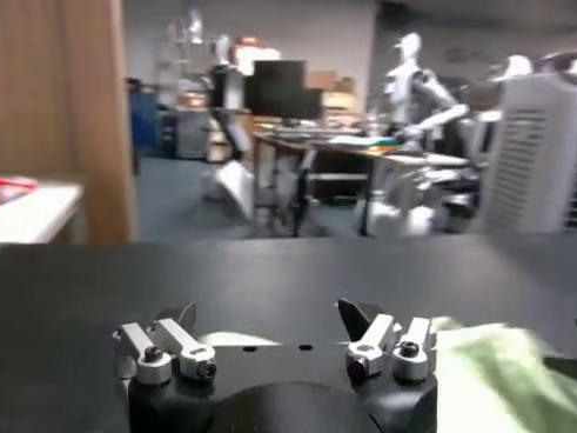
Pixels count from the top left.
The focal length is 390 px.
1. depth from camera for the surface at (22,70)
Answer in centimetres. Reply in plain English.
Close to 114.0 cm.
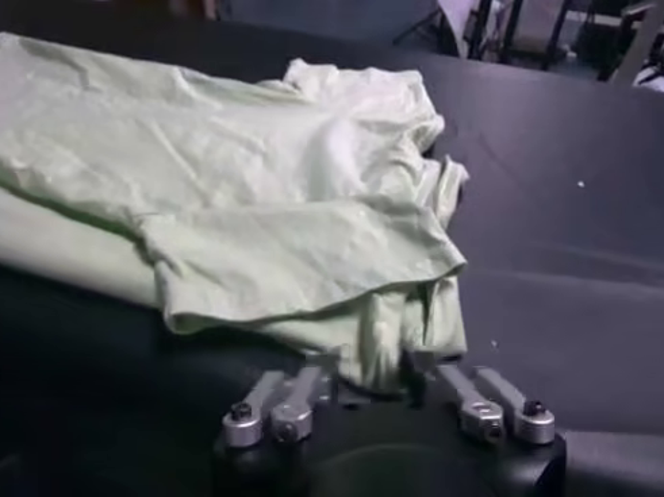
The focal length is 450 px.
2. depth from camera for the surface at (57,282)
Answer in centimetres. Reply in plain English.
Close to 27.4 cm.
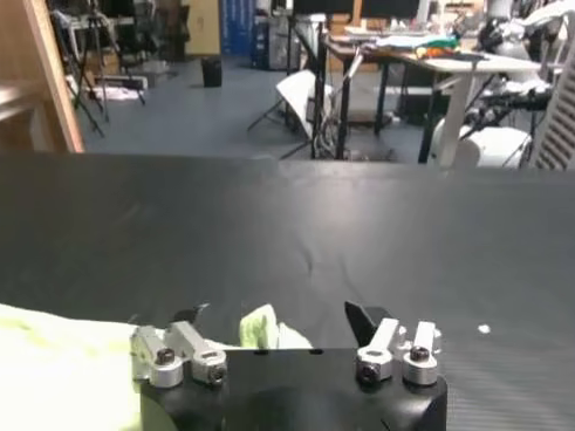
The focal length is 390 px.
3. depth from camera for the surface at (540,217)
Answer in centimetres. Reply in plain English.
Close to 41.5 cm.
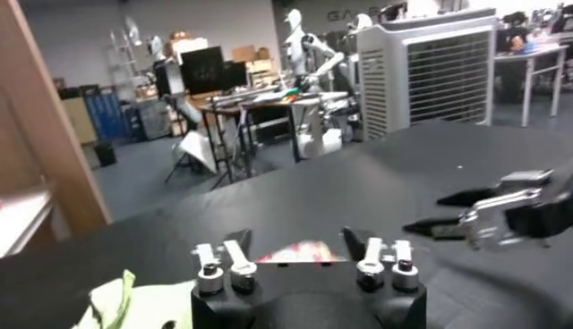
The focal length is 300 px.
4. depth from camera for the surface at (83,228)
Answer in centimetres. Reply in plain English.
Close to 107.2 cm.
